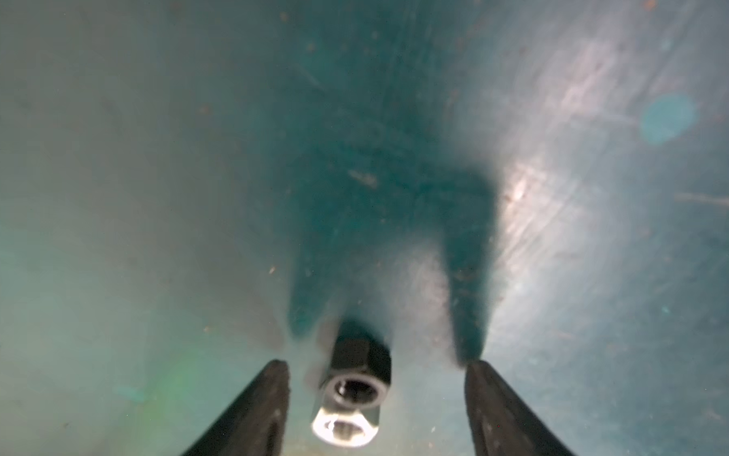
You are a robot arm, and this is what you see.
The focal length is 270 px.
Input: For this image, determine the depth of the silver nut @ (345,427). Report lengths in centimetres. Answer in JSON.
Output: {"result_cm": 10.4}
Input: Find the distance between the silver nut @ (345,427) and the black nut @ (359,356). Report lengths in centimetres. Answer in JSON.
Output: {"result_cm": 3.5}
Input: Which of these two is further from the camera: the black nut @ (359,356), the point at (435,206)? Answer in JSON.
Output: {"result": "black nut @ (359,356)"}
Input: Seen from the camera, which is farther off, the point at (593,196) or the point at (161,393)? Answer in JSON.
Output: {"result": "point at (161,393)"}
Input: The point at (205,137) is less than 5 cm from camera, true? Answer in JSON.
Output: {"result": false}
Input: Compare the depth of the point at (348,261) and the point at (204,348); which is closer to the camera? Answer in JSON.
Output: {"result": "point at (348,261)"}
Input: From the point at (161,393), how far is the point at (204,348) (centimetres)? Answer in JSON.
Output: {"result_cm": 4.8}
